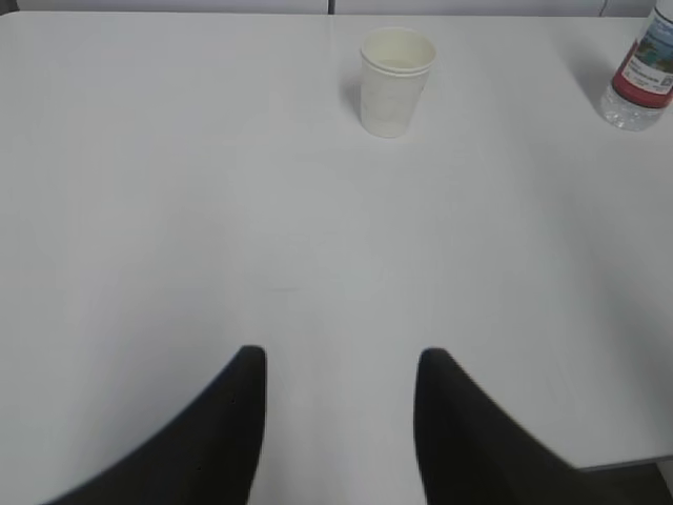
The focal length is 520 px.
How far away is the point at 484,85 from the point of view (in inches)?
23.55

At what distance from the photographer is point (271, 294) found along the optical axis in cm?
39.8

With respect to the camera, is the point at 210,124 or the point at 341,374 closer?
the point at 341,374

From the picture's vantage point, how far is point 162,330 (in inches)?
14.63

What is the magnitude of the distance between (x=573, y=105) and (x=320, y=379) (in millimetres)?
434

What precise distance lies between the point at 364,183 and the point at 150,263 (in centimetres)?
20.0

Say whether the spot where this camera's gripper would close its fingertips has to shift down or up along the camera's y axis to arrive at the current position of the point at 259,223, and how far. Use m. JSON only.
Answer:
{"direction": "up", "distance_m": 0.042}

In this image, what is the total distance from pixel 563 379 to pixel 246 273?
24.6 cm

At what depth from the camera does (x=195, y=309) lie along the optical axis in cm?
38.5

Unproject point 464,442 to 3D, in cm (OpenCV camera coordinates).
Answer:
(2.1, 3.3, 8.4)

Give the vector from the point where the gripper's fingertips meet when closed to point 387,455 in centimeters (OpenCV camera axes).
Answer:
(3.0, 10.7, 20.8)

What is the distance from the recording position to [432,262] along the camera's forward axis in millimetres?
429

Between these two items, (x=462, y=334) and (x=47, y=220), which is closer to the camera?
(x=462, y=334)

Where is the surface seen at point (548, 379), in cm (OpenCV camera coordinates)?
(15.0, 10.2, 37.0)

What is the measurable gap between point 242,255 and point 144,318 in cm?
8.8

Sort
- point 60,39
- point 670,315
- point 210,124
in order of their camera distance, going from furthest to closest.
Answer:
point 60,39 > point 210,124 > point 670,315

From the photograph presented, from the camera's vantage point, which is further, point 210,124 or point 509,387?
point 210,124

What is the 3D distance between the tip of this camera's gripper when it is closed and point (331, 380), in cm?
24.7

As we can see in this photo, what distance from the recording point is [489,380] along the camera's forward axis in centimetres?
36.6

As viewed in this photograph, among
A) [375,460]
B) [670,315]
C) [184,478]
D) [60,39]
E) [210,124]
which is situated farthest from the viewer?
[60,39]

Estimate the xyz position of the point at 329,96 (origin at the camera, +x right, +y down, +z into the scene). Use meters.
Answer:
(-0.008, -0.151, 0.564)

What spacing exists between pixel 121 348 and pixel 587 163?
1.500 feet

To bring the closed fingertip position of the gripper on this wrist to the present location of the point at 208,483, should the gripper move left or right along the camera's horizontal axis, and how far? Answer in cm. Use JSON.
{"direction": "left", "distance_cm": 2.0}

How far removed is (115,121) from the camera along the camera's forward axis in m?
0.510

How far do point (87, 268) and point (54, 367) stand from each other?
0.081 metres

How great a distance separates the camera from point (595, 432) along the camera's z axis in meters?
0.348

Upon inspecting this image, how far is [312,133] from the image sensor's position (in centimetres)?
52.4
